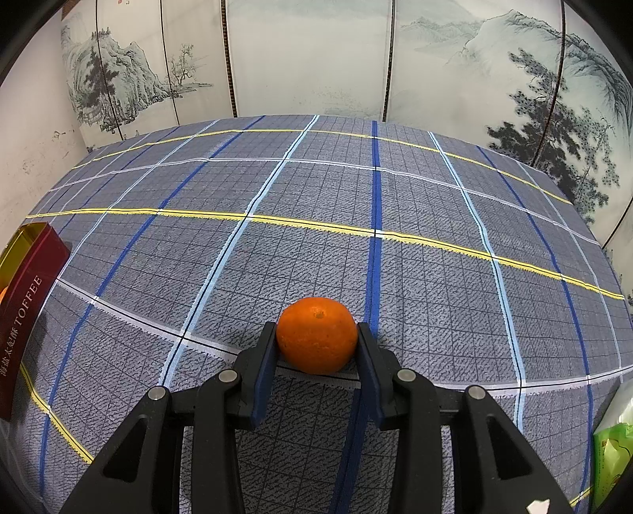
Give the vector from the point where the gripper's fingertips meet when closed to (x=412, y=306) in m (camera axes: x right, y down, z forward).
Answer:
(0.058, -0.014, 0.008)

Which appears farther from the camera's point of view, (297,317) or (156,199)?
(156,199)

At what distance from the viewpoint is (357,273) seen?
0.505 feet

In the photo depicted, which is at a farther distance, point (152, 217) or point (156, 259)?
point (152, 217)

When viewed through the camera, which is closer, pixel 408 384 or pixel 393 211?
pixel 408 384

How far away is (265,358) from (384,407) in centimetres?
4.7

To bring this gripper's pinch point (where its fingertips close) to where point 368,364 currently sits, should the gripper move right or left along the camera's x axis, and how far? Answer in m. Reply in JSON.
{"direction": "right", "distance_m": 0.019}

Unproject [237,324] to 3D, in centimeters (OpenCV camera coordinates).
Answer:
(-4.4, 3.2, 13.1)

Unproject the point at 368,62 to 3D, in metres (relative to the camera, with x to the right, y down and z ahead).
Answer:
(0.152, -0.580, 0.489)

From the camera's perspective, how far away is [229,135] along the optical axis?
13.00 inches

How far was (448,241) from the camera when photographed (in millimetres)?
173

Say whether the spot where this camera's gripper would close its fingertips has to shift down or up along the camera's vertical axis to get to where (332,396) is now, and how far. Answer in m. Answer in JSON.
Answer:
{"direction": "down", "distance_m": 0.026}

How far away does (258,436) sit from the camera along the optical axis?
0.303 feet

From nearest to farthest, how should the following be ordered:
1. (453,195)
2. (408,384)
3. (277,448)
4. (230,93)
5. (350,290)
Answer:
(408,384) → (277,448) → (350,290) → (453,195) → (230,93)

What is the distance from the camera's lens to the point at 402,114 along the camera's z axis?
1.912 feet

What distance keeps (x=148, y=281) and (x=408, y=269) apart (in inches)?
7.36

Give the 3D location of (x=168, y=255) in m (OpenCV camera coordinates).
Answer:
(-0.114, -0.010, 0.166)

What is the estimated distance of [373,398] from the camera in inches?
2.81

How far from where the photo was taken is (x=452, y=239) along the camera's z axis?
17.5 centimetres

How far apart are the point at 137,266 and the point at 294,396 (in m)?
0.158

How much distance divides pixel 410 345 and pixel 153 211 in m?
0.254

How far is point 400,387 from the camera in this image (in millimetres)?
69

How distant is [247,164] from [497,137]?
2.275ft

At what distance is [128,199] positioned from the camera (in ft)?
0.746

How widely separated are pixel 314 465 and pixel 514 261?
0.702 ft

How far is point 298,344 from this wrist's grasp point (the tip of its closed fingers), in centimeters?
3.4

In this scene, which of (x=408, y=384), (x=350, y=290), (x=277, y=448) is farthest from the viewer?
(x=350, y=290)
